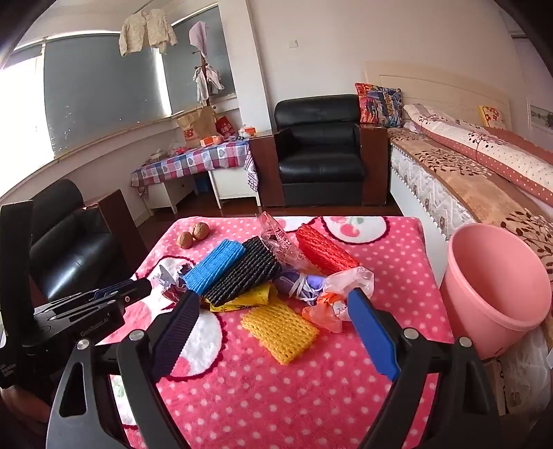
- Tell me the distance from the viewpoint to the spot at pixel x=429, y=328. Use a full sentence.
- The spot at pixel x=429, y=328 appears at a camera distance of 6.7 inches.
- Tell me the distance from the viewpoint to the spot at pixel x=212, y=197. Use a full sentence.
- The spot at pixel x=212, y=197 appears at a camera distance of 80.1 inches.
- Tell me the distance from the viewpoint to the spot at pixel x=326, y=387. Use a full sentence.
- The spot at pixel x=326, y=387 appears at a camera distance of 6.2 inches.
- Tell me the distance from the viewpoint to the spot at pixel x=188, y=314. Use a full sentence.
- The spot at pixel x=188, y=314 appears at a camera distance of 3.6 inches.
